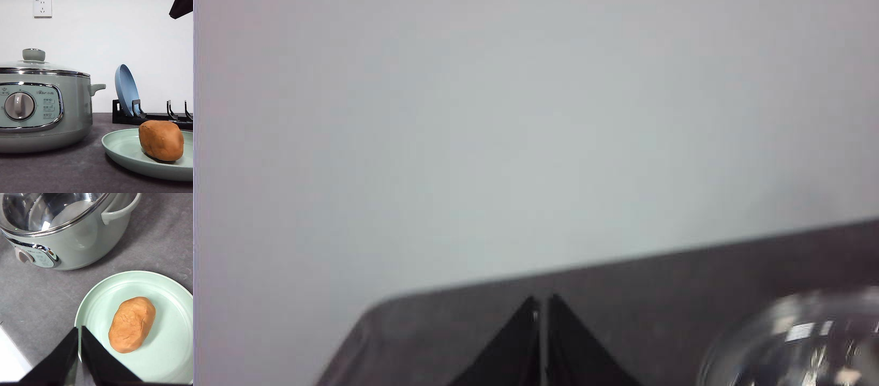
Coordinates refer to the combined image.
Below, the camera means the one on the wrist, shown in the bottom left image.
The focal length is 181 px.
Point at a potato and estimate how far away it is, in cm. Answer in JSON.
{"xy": [132, 324], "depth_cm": 26.1}
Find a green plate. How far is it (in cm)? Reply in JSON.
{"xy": [180, 354], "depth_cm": 27.2}
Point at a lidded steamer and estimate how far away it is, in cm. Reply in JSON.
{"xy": [68, 245], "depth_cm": 28.7}
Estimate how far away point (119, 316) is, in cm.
27.2
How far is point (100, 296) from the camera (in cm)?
33.5
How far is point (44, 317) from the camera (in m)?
0.370
